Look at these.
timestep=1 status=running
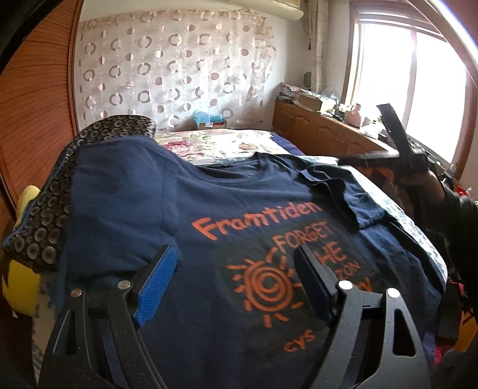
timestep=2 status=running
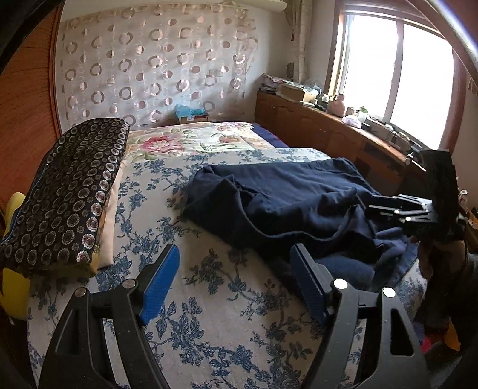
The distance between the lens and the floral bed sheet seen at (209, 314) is 149 mm.
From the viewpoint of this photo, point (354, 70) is 1260 mm away.
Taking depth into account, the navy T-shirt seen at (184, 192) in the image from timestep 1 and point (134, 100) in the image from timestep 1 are 1884 mm apart.
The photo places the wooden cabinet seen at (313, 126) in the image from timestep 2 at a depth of 1467 mm.
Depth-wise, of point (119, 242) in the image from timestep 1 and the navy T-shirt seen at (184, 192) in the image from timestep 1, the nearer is point (119, 242) in the image from timestep 1.
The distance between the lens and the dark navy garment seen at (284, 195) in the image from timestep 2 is 293 mm.
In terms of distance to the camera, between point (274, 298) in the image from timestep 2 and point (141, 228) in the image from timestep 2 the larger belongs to point (141, 228) in the image from timestep 2.
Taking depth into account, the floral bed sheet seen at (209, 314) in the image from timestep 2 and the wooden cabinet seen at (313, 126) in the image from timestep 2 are 1706 mm apart.
